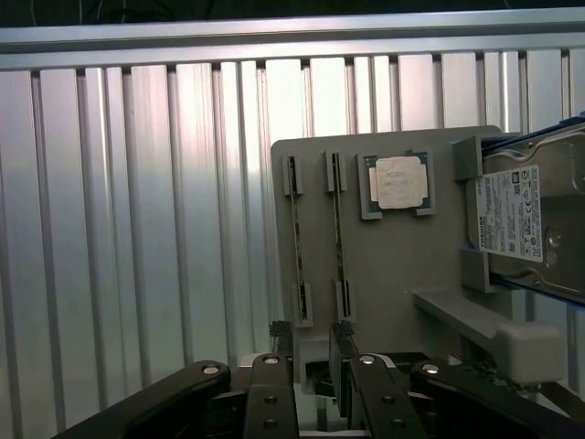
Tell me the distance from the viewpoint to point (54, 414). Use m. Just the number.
0.320
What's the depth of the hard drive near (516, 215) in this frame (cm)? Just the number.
24.7
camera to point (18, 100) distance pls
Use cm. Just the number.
31.6
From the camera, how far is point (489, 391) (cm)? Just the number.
8.8
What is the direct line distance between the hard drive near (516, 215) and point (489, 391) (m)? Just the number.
0.197
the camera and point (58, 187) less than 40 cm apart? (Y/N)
Y
